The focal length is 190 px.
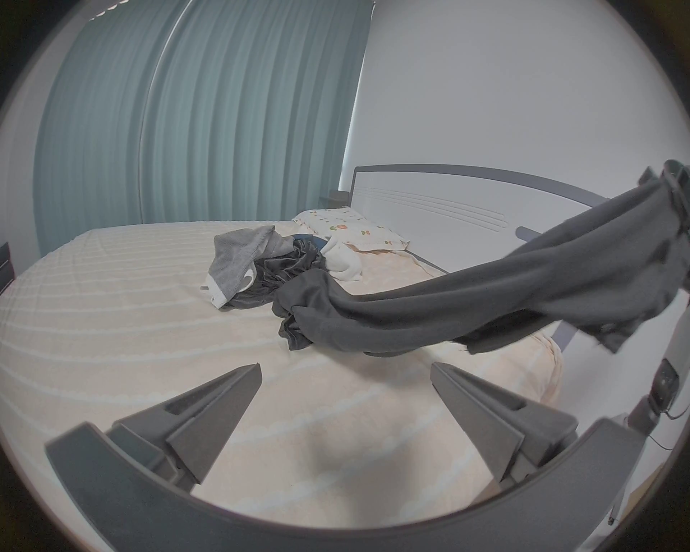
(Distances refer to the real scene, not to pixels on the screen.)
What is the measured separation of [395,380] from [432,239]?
2.195ft

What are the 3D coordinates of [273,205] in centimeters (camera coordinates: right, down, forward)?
(-60.4, -60.2, 147.6)

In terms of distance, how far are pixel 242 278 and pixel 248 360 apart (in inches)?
6.93

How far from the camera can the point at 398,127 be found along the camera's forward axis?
0.90m

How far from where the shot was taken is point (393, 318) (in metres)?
0.20

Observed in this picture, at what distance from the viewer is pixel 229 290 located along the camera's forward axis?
347mm

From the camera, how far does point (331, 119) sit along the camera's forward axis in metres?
1.33

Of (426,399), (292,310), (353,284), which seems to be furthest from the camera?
(353,284)

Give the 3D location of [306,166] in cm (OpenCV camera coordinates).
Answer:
(-33.2, -95.2, 146.6)

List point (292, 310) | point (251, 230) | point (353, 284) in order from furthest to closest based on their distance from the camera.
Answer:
point (353, 284) → point (251, 230) → point (292, 310)

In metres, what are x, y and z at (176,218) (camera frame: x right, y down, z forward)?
(-1.351, -0.462, 1.151)

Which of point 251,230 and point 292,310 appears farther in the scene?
point 251,230

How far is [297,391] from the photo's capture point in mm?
228

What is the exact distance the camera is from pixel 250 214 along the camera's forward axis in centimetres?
142.4

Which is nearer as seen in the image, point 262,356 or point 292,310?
point 262,356

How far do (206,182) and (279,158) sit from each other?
615mm

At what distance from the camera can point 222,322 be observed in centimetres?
31.5

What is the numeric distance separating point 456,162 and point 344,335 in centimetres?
81.5

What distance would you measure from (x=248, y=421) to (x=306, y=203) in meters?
1.71

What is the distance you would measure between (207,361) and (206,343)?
0.133 feet

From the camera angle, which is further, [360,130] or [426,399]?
[360,130]

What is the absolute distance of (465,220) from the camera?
619 mm

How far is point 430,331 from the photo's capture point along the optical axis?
15.7 centimetres
